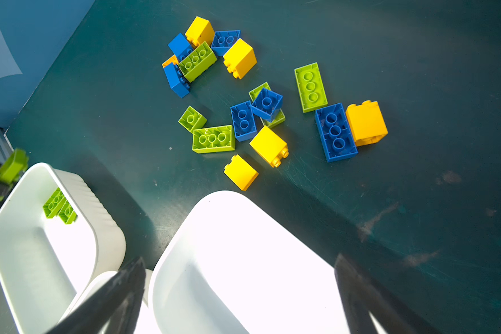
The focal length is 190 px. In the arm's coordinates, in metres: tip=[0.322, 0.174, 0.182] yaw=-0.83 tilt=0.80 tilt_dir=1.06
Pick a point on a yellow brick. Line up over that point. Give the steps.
Yellow brick: pixel (269, 146)
Going straight down, the gripper lands at: (272, 236)
Offset right in the image ≈ 0.004 m
Offset up in the image ≈ 0.106 m
Image right, in the arm's axes = (cos(yaw), sin(yaw)) = (cos(-0.83), sin(-0.83)) = (0.675, -0.738)
Image up, in the arm's axes = (-sin(yaw), cos(yaw)) = (0.738, 0.675)
Move = offset right × image right + offset up × image up = 0.004 × (0.675, -0.738) + 0.106 × (0.738, 0.675) = (0.081, 0.069) m
Target = tip + move = (0.322, 0.174) + (0.081, 0.069) = (0.403, 0.243) m
Distance to move = √(0.081² + 0.069²) = 0.106 m
Lined up before the move (within 0.02 m)? 0.106 ≥ 0.02, so no
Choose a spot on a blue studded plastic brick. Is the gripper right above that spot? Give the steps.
Blue studded plastic brick: pixel (241, 111)
Going straight down, the gripper lands at: (272, 236)
Offset right in the image ≈ -0.035 m
Offset up in the image ≈ 0.162 m
Image right, in the arm's axes = (cos(yaw), sin(yaw)) = (cos(-0.83), sin(-0.83)) = (0.675, -0.738)
Image up, in the arm's axes = (-sin(yaw), cos(yaw)) = (0.738, 0.675)
Move = offset right × image right + offset up × image up = -0.035 × (0.675, -0.738) + 0.162 × (0.738, 0.675) = (0.096, 0.135) m
Target = tip + move = (0.322, 0.174) + (0.096, 0.135) = (0.418, 0.309) m
Distance to move = √(0.096² + 0.135²) = 0.166 m
Lined up (within 0.02 m)? 0.166 ≥ 0.02, so no
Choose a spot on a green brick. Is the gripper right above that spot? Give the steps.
Green brick: pixel (307, 73)
Going straight down, the gripper lands at: (272, 236)
Offset right in the image ≈ 0.062 m
Offset up in the image ≈ 0.209 m
Image right, in the arm's axes = (cos(yaw), sin(yaw)) = (cos(-0.83), sin(-0.83)) = (0.675, -0.738)
Image up, in the arm's axes = (-sin(yaw), cos(yaw)) = (0.738, 0.675)
Move = offset right × image right + offset up × image up = 0.062 × (0.675, -0.738) + 0.209 × (0.738, 0.675) = (0.196, 0.095) m
Target = tip + move = (0.322, 0.174) + (0.196, 0.095) = (0.518, 0.269) m
Distance to move = √(0.196² + 0.095²) = 0.218 m
Lined up (within 0.02 m)? 0.218 ≥ 0.02, so no
